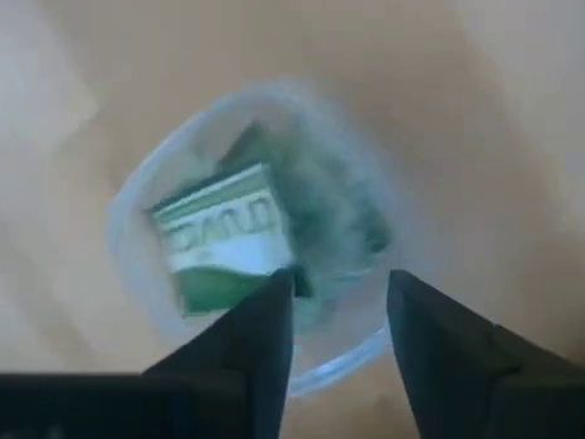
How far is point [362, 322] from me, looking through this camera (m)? Approx. 0.168 m.
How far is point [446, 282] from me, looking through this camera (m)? Approx. 0.155 m.
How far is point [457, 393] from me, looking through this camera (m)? Approx. 0.063 m.
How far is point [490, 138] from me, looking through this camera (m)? Approx. 0.136 m.
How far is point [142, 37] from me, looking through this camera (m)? Approx. 0.163 m.
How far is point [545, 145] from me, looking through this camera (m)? Approx. 0.132 m.
